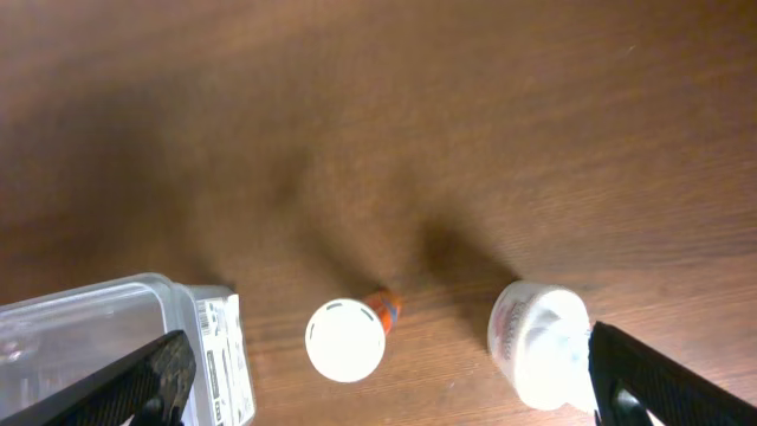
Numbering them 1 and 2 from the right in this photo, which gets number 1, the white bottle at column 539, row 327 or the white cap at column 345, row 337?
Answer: the white bottle
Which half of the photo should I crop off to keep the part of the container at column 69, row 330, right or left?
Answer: right
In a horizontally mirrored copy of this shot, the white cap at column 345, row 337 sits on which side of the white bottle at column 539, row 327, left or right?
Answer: right
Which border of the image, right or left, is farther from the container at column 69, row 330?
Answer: right
